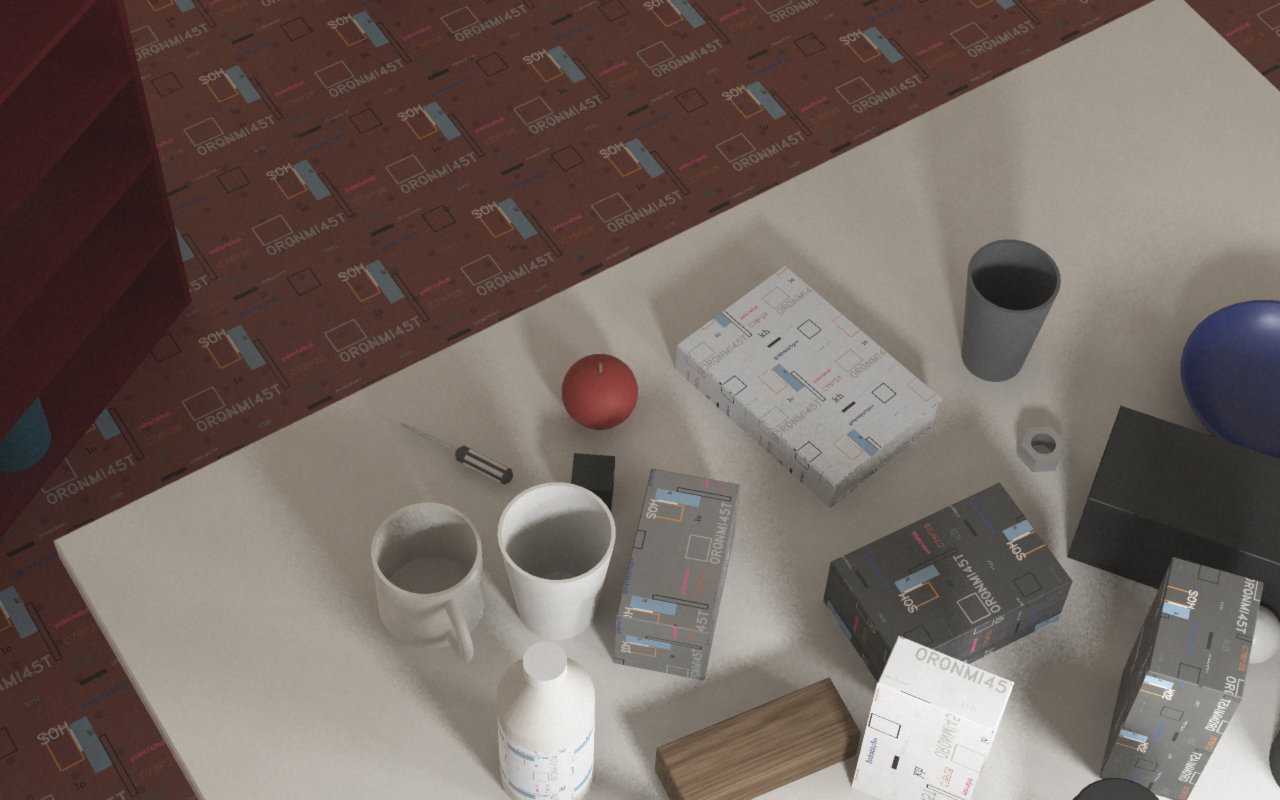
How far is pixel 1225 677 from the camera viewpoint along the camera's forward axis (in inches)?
60.45

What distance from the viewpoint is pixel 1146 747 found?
162.0 cm

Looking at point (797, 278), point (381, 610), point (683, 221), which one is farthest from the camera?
point (683, 221)

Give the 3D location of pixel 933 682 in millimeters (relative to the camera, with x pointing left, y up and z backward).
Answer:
(-200, -192, -1532)

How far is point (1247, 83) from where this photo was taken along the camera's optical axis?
2.078 metres

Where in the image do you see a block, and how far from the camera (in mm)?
(595, 475), 1778 mm

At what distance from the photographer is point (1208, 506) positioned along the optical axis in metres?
1.710

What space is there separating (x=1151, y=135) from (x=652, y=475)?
62.4cm

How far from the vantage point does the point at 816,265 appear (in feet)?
6.379

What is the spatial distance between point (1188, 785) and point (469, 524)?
0.563m

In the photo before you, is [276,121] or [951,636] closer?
[951,636]

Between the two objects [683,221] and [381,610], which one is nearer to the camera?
[381,610]

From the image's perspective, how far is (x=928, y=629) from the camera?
1.676 m

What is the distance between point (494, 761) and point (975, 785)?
0.354 metres

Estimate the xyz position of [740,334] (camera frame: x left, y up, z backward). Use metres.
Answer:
(-0.083, 0.054, -1.858)

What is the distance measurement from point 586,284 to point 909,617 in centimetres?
43.5

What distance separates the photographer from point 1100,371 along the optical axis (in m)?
1.889

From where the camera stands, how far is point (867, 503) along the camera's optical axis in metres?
1.809
